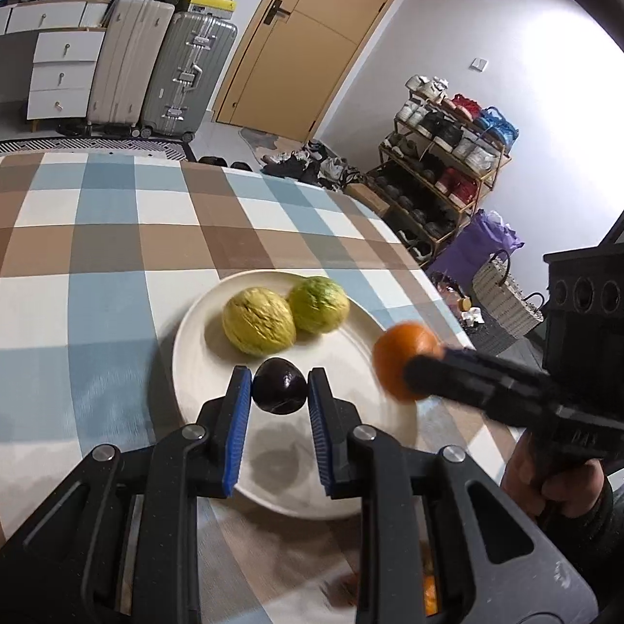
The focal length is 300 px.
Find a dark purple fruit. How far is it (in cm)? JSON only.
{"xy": [278, 393], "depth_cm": 11.7}
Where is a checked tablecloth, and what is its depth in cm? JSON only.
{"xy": [45, 266], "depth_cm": 18.4}
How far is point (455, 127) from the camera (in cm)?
115.6
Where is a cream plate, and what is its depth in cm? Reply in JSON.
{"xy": [374, 405], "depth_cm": 23.4}
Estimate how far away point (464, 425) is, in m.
0.270
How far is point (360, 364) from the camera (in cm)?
25.9
